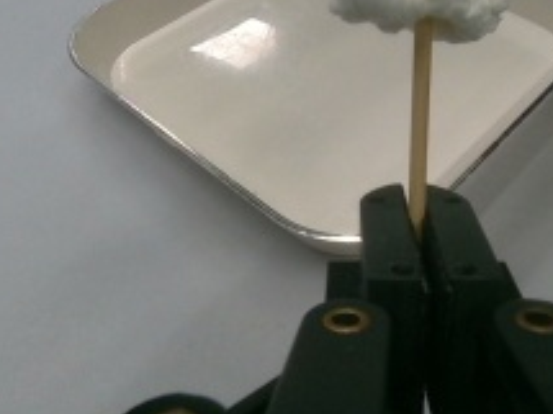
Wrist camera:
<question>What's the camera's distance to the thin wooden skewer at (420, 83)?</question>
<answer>approx. 10.4 centimeters</answer>
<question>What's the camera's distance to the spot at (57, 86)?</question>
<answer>approx. 21.9 centimeters</answer>
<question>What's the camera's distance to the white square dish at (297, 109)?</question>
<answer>approx. 19.6 centimeters</answer>
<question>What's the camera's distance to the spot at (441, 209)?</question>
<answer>approx. 9.5 centimeters</answer>
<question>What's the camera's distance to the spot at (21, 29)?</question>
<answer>approx. 24.5 centimeters</answer>
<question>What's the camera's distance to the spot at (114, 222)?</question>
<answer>approx. 17.6 centimeters</answer>
